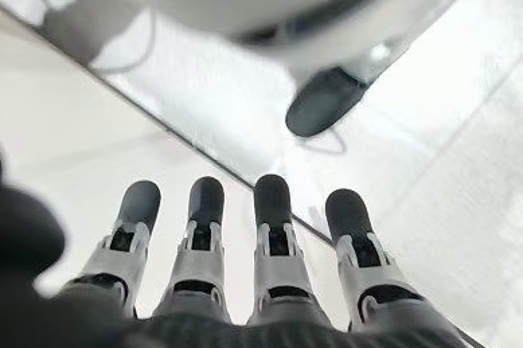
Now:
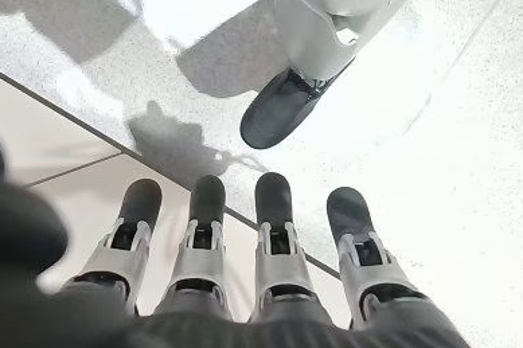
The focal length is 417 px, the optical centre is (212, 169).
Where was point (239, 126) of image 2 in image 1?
[285, 114]
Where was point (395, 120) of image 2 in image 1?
[448, 116]
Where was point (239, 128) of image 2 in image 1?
[285, 115]
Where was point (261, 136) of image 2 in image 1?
[305, 124]
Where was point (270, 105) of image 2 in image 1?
[316, 95]
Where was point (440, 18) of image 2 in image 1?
[508, 11]
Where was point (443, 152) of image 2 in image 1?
[497, 153]
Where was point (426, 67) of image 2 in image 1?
[488, 63]
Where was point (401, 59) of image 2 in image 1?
[460, 54]
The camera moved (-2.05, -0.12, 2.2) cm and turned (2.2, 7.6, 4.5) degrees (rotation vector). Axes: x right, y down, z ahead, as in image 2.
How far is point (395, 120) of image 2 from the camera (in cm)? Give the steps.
Same point in image 1: (448, 116)
Lens distortion: too large to triangulate
Depth by eye ~ 53.9 cm
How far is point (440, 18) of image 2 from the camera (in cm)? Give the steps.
Same point in image 1: (508, 11)
Lens distortion: too large to triangulate
Depth by eye ~ 51.9 cm
